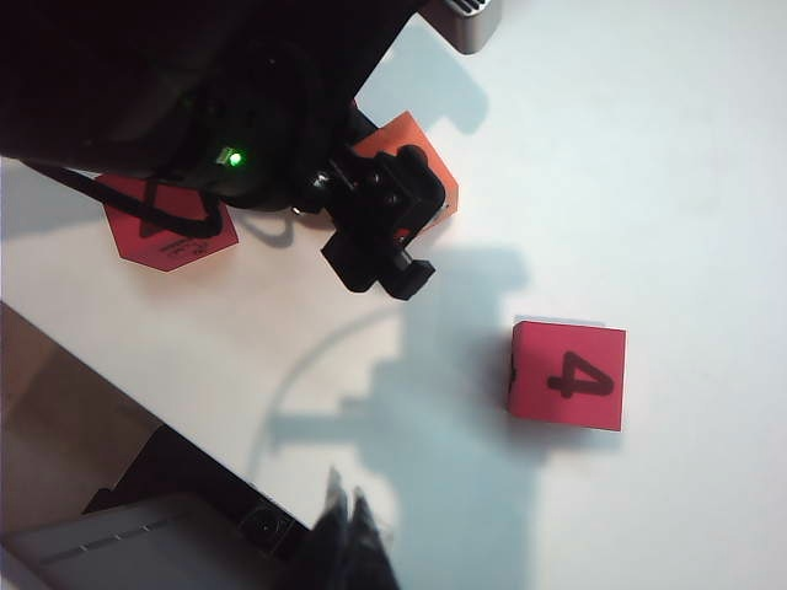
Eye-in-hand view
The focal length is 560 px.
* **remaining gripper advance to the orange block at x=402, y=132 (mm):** 241
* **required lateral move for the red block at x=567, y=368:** right
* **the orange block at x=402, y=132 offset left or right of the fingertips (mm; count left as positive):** -5
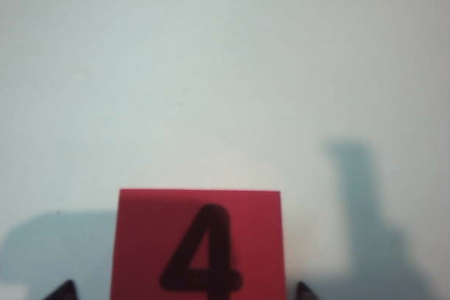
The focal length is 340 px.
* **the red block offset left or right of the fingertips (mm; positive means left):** -4
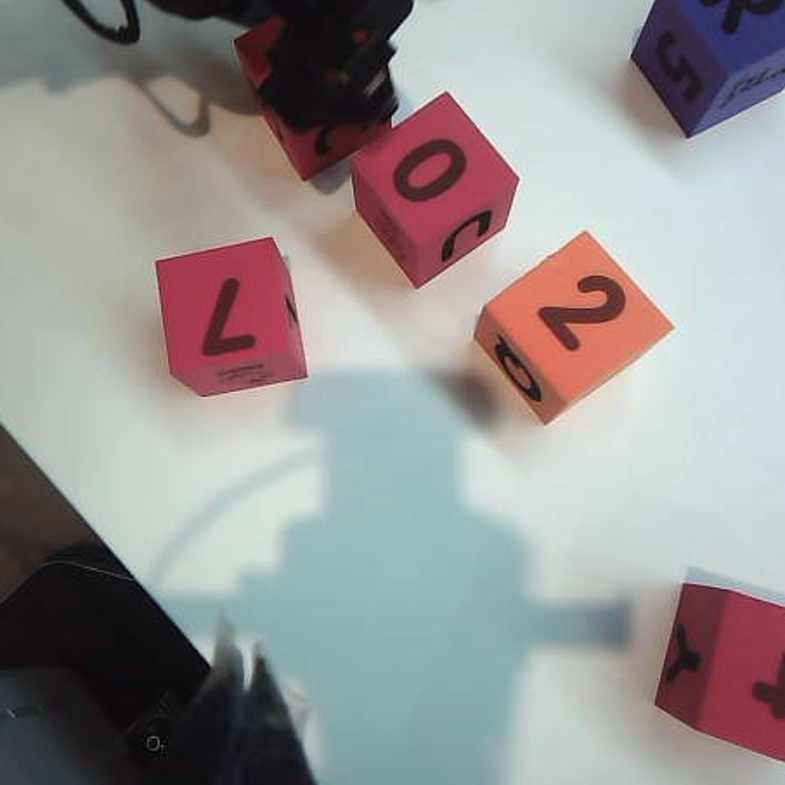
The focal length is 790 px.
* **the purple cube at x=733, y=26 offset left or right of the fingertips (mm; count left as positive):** -172
